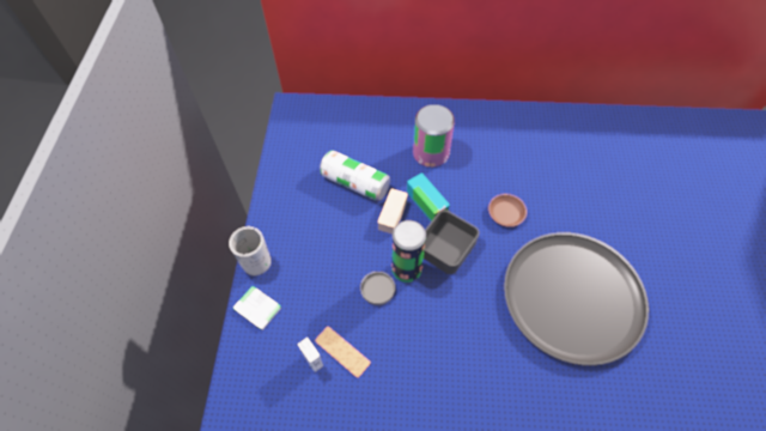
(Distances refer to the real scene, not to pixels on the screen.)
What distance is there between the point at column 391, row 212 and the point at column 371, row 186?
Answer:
6cm.
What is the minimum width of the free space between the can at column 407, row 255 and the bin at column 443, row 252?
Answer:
1cm.
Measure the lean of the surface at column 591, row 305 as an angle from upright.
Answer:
90 degrees.
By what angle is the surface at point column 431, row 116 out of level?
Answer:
0 degrees.
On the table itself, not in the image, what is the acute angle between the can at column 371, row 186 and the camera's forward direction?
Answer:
60 degrees.
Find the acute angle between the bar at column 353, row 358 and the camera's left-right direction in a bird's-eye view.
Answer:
40 degrees.
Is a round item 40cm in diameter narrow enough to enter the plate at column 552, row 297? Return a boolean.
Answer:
False
